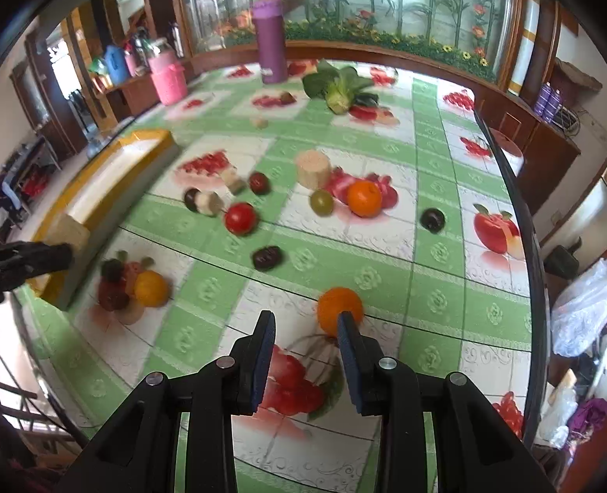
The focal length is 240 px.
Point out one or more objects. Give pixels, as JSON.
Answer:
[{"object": "orange", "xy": [339, 307]}, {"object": "plastic bag", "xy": [586, 303]}]

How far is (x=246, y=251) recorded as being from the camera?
0.215 m

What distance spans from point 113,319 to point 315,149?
313 millimetres

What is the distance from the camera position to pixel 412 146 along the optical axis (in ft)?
0.989

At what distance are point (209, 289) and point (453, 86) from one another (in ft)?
2.035

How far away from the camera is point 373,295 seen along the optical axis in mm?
187

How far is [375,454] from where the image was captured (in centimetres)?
11.6

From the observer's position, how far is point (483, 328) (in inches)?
6.35

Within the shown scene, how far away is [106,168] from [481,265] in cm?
59.7

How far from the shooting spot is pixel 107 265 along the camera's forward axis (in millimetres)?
193

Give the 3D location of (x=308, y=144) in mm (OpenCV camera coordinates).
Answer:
(6, -137, 302)

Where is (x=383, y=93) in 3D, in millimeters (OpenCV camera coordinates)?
(170, -327, 415)

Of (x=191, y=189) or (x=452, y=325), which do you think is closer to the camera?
(x=452, y=325)

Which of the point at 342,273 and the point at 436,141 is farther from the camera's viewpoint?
the point at 436,141

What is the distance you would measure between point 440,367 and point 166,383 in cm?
18.4

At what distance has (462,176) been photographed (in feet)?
0.880

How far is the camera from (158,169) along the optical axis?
28.1 centimetres

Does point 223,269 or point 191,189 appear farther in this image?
point 191,189
